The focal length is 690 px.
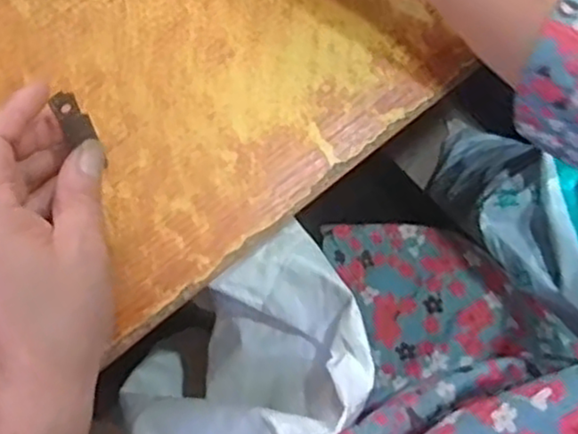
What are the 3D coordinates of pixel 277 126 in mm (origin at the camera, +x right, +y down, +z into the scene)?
(-7, -52, 395)

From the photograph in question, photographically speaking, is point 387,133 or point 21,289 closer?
point 21,289

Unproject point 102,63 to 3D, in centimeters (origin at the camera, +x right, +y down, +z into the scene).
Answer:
(-10.9, -8.9, 38.5)

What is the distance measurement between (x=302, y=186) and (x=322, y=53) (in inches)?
3.18

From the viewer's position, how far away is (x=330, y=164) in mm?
396

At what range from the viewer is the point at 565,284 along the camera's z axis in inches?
26.75

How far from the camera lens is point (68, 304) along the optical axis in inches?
11.78

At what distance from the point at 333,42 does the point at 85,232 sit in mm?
190

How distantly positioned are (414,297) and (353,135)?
0.135 metres

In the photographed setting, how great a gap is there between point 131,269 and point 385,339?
18.5 cm

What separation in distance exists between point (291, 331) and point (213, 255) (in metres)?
0.114

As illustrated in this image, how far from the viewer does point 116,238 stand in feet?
1.226

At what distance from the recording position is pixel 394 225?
0.499m

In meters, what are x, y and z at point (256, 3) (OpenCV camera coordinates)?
(-0.019, -0.129, 0.406)

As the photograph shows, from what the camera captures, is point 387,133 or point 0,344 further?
point 387,133

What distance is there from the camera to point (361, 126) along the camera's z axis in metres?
0.402

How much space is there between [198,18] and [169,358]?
330mm

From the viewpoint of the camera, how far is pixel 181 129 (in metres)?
0.386

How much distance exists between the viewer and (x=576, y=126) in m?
0.368

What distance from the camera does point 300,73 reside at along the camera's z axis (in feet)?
1.318
